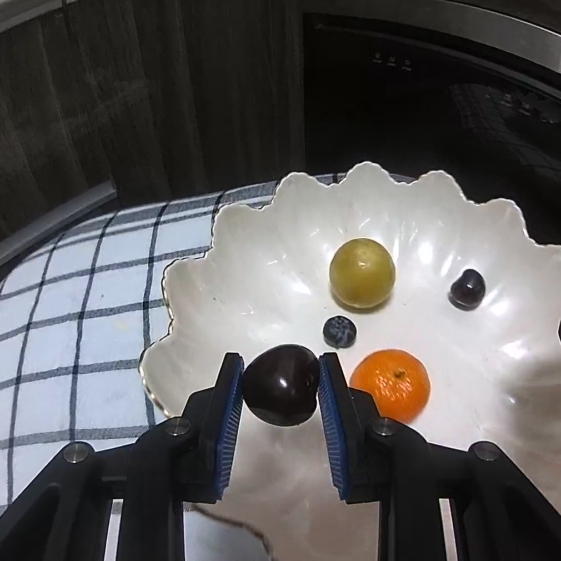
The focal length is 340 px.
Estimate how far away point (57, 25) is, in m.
0.30
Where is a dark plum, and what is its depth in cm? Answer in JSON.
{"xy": [282, 378], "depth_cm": 10.7}
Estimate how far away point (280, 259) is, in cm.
25.8
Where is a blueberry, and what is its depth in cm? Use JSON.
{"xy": [340, 333], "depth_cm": 22.1}
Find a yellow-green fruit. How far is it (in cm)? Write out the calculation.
Location: (362, 268)
Edges: (362, 238), (362, 308)
Apparent size = 308 - 238 = 70 px
Physical size ≈ 4.9 cm
Distance from the camera = focal length · physical size / apparent size = 340 · 4.9 / 70 = 23.8 cm
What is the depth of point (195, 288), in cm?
21.1
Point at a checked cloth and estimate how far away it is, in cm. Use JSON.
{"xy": [50, 348], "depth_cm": 23.6}
